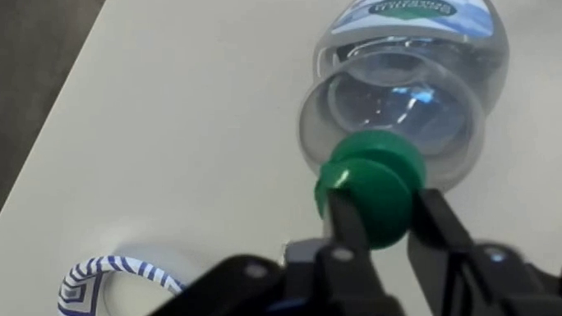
Along the camera's viewing axis, point [138, 194] is 50cm out.
Weighing point [449, 2] against point [500, 261] for camera distance, the nearer is point [500, 261].
Measured from the camera, point [485, 186] sits behind point [401, 9] by 16cm.
The depth of point [283, 188] is 46cm.
The range from the camera to point [131, 29] is 43cm.
